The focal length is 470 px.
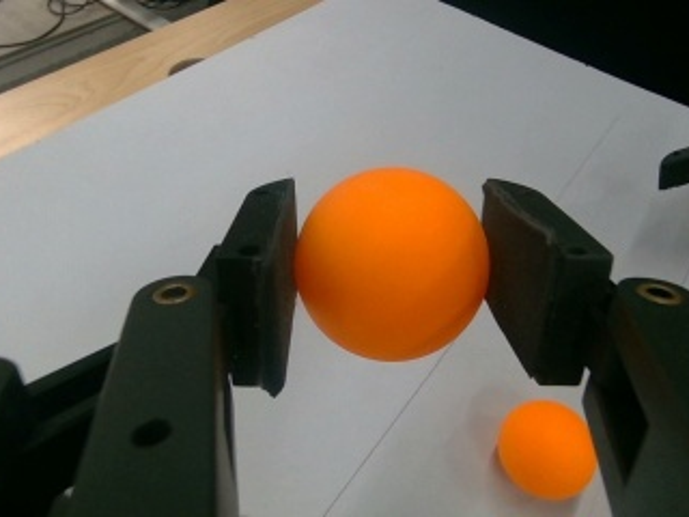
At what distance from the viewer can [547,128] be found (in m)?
0.379

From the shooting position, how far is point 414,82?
1.319ft

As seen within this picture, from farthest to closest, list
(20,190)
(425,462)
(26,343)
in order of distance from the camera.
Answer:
(20,190) → (26,343) → (425,462)

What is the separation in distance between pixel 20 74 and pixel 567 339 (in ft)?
6.207

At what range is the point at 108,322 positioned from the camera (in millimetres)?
246

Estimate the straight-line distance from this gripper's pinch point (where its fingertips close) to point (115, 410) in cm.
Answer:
6.7

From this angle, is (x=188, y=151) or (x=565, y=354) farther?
(x=188, y=151)

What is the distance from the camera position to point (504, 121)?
379mm

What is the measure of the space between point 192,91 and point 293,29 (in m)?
0.133

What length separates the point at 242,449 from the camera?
211 millimetres

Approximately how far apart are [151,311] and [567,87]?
0.450m

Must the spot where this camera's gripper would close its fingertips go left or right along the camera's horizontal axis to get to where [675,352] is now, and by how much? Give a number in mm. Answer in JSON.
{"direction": "right", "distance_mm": 36}

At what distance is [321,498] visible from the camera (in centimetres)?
20.1

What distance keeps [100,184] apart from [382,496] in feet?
0.825

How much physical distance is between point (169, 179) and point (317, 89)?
0.148 m

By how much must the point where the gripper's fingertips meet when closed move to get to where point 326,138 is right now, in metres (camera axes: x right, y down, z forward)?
(-0.022, -0.084, 0.239)

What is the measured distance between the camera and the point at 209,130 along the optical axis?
1.125ft

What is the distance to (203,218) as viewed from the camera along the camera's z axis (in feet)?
0.957

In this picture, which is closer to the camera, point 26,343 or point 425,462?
point 425,462

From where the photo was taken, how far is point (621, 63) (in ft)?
2.830

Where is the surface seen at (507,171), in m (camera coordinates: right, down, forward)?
(0.120, -0.064, 0.341)

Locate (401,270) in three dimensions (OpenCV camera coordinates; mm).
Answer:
(10, 2, 85)

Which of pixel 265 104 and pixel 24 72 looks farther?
pixel 24 72

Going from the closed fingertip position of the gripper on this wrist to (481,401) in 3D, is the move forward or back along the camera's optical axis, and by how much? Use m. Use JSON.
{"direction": "forward", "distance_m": 0.125}

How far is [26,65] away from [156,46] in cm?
146.5

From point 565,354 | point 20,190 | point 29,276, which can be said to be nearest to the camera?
point 565,354

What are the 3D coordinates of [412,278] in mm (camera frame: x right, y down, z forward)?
(12, 4, 85)
